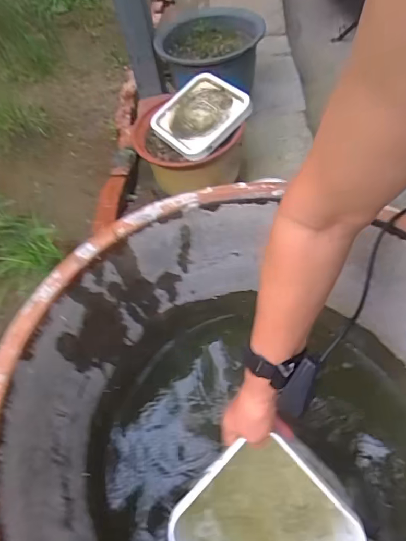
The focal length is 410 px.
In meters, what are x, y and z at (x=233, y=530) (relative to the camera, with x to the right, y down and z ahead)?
(0.042, 0.364, 0.570)

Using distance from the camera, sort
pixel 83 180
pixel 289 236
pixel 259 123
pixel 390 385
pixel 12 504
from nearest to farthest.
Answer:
pixel 289 236
pixel 12 504
pixel 390 385
pixel 259 123
pixel 83 180

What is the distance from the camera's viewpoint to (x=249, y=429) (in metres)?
0.507

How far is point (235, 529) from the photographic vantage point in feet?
1.873

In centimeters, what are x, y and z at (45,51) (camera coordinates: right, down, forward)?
(-78.5, -109.2, 203.8)

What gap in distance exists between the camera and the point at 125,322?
716mm

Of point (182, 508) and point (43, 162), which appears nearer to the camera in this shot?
point (182, 508)

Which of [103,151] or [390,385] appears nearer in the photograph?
[390,385]

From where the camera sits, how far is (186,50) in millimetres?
1293

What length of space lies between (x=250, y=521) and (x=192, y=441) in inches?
6.62

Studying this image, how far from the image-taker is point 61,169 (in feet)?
4.706

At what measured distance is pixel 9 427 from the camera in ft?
1.639

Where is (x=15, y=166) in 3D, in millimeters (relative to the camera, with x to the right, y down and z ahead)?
(-647, -360, 1412)

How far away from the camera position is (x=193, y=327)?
81.5cm

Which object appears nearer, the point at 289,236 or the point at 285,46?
the point at 289,236

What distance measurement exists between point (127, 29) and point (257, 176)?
0.613 m

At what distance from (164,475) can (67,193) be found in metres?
1.019

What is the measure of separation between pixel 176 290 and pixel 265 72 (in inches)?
43.66

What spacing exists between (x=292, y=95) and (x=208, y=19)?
0.357 metres

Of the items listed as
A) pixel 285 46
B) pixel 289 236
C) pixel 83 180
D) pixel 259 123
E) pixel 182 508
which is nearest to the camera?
pixel 289 236

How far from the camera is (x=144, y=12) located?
1.278 metres

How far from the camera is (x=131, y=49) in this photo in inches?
50.79

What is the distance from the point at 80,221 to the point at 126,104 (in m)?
0.456
